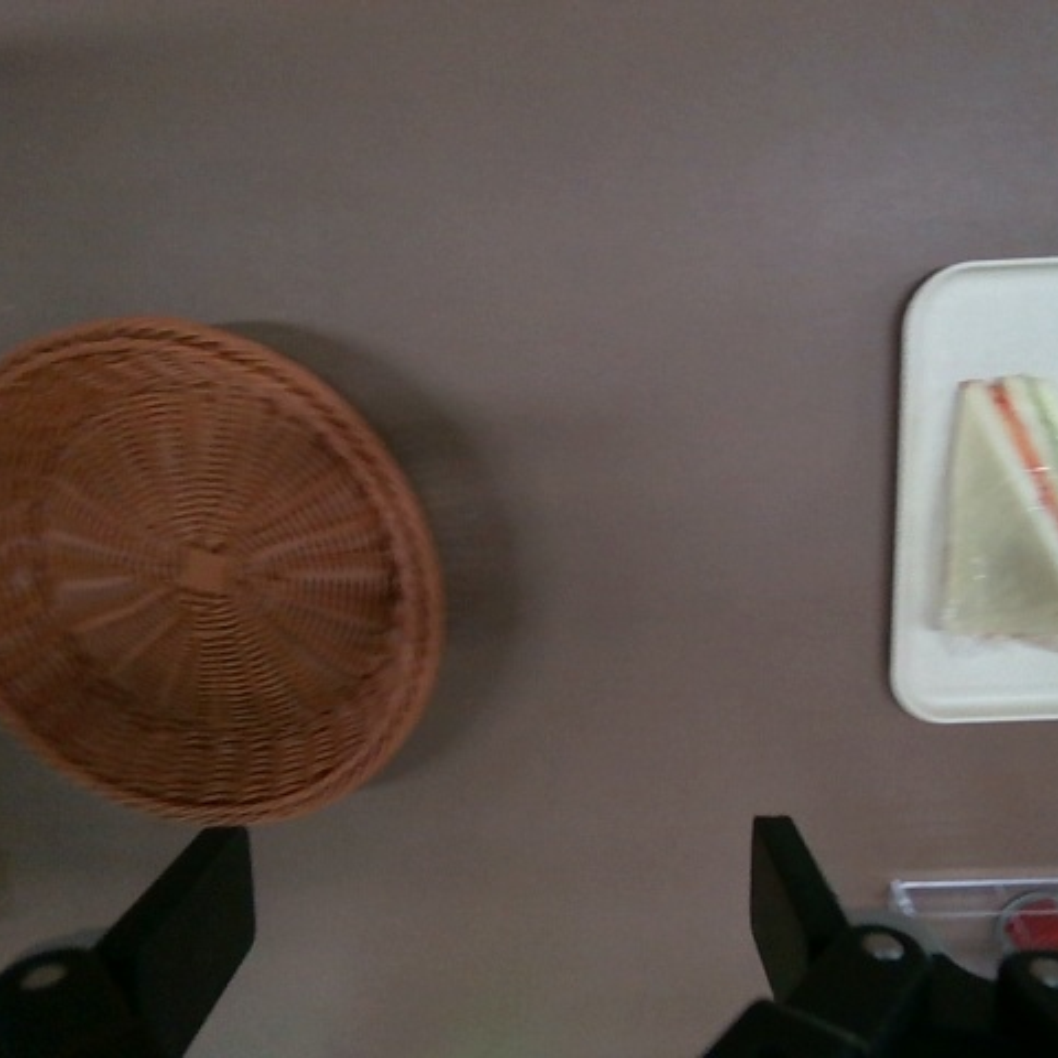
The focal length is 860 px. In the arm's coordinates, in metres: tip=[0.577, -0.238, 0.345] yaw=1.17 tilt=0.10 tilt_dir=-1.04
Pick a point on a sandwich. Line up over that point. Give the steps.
Sandwich: pixel (1034, 516)
Spot straight below the gripper: (630, 487)
Gap right in the image: about 0.226 m
Gap up in the image: about -0.016 m
Image right, in the arm's axes = (cos(yaw), sin(yaw)) = (cos(1.17), sin(1.17)) = (0.390, 0.921)
Image up, in the arm's axes = (-sin(yaw), cos(yaw)) = (-0.921, 0.390)
Move = gap right * image right + gap up * image up = 0.226 * (0.390, 0.921) + (-0.016) * (-0.921, 0.390) = (0.103, 0.202) m
New position = tip + move = (0.577, -0.238) + (0.103, 0.202) = (0.680, -0.036) m
Distance to move = sqrt(0.103^2 + 0.202^2) = 0.227 m
Lined up before the move (within 0.02 m)? 0.227 >= 0.02, so no
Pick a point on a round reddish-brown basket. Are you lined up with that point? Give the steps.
Round reddish-brown basket: pixel (175, 563)
Spot straight below the gripper: (630, 487)
Gap right in the image: about -0.270 m
Gap up in the image: about -0.040 m
Image right, in the arm's axes = (cos(yaw), sin(yaw)) = (cos(1.17), sin(1.17)) = (0.390, 0.921)
Image up, in the arm's axes = (-sin(yaw), cos(yaw)) = (-0.921, 0.390)
Move = gap right * image right + gap up * image up = -0.270 * (0.390, 0.921) + (-0.040) * (-0.921, 0.390) = (-0.068, -0.264) m
New position = tip + move = (0.577, -0.238) + (-0.068, -0.264) = (0.509, -0.502) m
Distance to move = sqrt((-0.068)^2 + (-0.264)^2) = 0.273 m
Lined up (within 0.02 m)? 0.273 >= 0.02, so no
